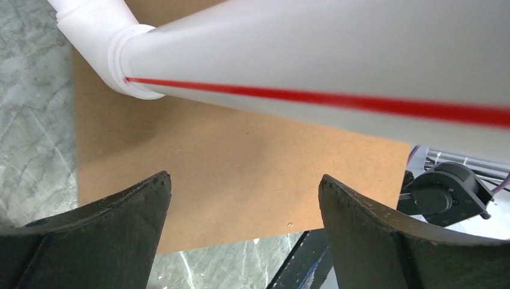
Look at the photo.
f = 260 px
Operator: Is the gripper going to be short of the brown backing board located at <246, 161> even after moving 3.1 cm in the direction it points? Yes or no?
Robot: Yes.
